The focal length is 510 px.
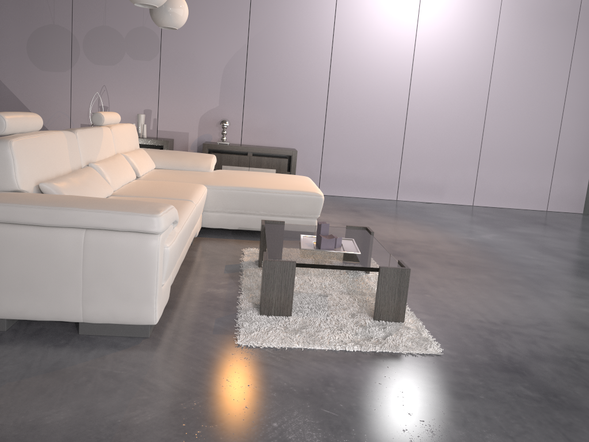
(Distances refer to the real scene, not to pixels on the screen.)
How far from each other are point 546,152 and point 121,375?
6.17 metres

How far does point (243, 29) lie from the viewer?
5.95m

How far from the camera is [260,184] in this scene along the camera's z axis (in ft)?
12.8

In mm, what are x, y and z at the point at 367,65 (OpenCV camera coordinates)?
(883, -1563, 6134)

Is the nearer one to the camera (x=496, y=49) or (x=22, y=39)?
(x=22, y=39)

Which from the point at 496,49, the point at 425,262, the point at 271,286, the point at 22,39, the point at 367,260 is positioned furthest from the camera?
the point at 496,49

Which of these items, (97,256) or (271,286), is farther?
(271,286)

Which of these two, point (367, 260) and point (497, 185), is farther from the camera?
point (497, 185)

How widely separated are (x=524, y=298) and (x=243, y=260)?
1.72 m

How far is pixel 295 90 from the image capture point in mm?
6113

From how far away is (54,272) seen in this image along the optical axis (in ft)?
6.54

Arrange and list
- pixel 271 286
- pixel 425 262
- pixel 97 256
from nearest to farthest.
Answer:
pixel 97 256
pixel 271 286
pixel 425 262

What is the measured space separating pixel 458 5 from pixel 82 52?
4.46 meters

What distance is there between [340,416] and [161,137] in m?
4.95

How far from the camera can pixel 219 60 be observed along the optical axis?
5987 millimetres

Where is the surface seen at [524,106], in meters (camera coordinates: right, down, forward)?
(2.87, -1.12, 6.37)

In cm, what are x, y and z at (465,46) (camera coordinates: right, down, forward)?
(207, -181, 619)

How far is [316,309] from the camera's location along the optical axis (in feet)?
8.29

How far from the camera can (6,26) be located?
5746 millimetres

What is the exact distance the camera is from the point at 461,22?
6139mm

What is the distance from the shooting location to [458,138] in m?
6.37

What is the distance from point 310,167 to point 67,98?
2.98m

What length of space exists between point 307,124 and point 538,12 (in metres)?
3.11
